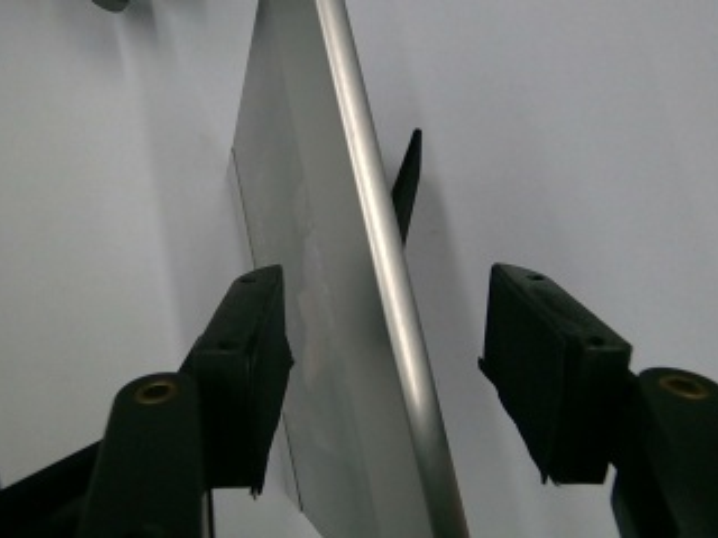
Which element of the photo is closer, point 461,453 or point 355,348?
point 355,348

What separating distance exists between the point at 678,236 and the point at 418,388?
0.23 metres

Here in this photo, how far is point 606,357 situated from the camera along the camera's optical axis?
0.230 feet

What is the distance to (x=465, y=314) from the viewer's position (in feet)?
0.79

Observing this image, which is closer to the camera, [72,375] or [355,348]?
[355,348]

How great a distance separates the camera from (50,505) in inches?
2.37

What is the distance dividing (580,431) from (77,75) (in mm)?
269

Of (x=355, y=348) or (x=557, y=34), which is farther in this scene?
(x=557, y=34)

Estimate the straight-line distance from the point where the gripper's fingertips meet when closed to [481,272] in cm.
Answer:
14.2

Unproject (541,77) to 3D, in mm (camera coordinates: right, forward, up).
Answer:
(98, 263, 103)

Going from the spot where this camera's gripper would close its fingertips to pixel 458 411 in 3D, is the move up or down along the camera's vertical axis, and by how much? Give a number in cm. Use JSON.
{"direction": "down", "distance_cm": 6.1}

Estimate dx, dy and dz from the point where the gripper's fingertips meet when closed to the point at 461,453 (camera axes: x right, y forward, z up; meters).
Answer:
(0.042, 0.118, -0.081)

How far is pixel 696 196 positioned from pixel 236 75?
0.25 m

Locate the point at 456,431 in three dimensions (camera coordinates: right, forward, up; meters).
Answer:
(0.046, 0.232, -0.077)

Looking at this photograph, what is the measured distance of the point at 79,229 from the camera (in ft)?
0.75

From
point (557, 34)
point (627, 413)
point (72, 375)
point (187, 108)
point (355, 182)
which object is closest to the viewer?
point (627, 413)

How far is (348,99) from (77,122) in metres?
0.21

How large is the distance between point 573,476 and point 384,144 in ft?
0.65

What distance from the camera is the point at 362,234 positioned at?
93 millimetres

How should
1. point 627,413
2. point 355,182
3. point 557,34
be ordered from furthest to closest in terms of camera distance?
point 557,34 > point 355,182 > point 627,413

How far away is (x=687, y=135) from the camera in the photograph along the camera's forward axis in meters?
0.27

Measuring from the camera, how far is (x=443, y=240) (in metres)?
0.24

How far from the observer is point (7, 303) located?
0.723 ft

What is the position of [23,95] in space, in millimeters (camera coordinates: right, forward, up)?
(-166, 235, 86)

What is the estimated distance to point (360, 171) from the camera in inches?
3.68

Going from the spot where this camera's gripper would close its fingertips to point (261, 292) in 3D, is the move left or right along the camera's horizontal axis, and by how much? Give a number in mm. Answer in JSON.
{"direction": "left", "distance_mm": 23}

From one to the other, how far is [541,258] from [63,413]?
0.24m
